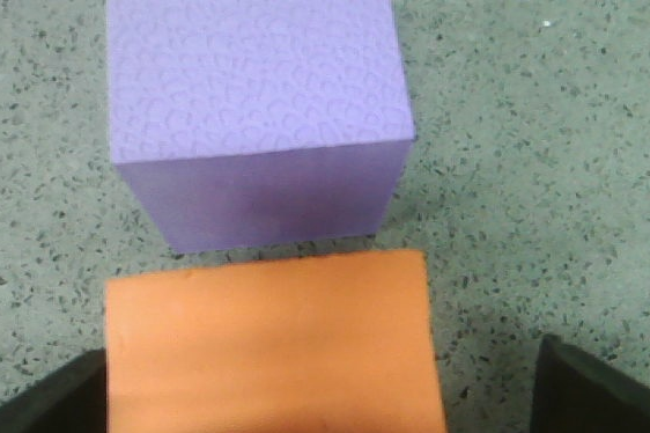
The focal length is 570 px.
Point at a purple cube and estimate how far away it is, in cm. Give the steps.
Pixel: (263, 124)
Edges: (110, 126), (412, 126)
Size in pixels = 412 - 110 = 302 px
Physical size ~ 6.0 cm
Depth = focal length * physical size / size in pixels = 570 * 6.0 / 302 = 11.3 cm
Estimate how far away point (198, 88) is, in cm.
11.4
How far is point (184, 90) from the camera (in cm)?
11.4
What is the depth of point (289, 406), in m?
0.10
